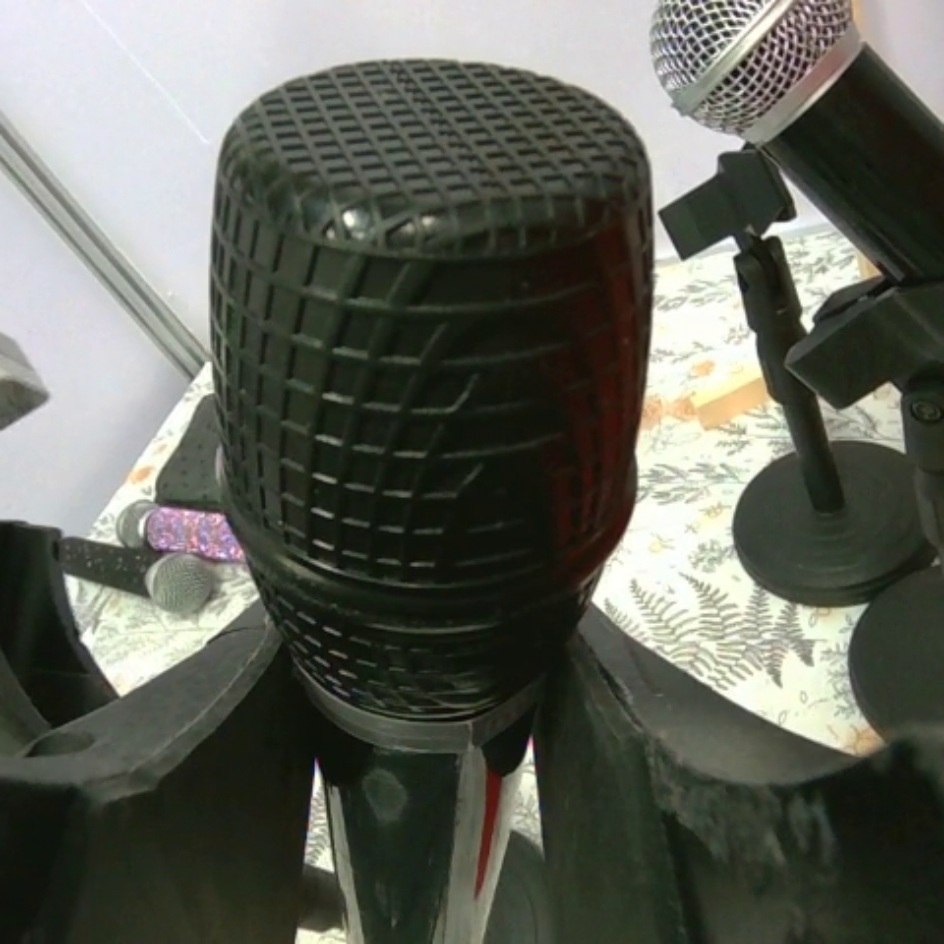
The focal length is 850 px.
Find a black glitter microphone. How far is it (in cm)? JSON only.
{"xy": [435, 211], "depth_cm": 6.3}
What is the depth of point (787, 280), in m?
0.370
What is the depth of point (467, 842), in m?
0.119
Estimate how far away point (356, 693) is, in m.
0.097
